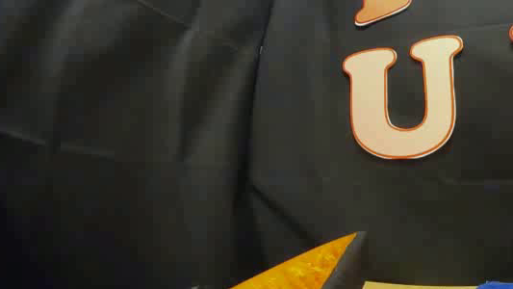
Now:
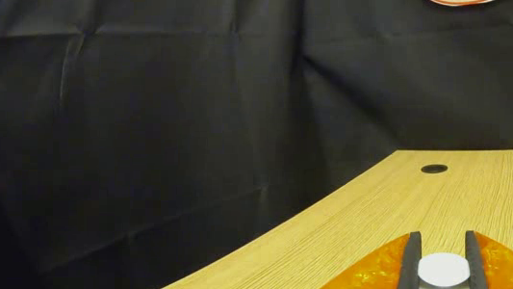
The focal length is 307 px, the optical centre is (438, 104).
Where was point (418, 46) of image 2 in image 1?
[352, 190]
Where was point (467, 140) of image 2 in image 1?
[401, 276]
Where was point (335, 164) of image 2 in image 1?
hidden
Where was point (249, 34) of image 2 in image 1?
[196, 166]
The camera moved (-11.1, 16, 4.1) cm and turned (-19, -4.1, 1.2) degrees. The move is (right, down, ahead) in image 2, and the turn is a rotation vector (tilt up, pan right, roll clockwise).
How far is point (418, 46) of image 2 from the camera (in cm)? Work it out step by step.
Match in image 1: (352, 190)
Lens distortion: too large to triangulate
Depth by eye ≈ 74.4 cm
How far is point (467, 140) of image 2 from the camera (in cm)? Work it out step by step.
Match in image 1: (401, 276)
Lens distortion: too large to triangulate
Depth by eye ≈ 76.1 cm
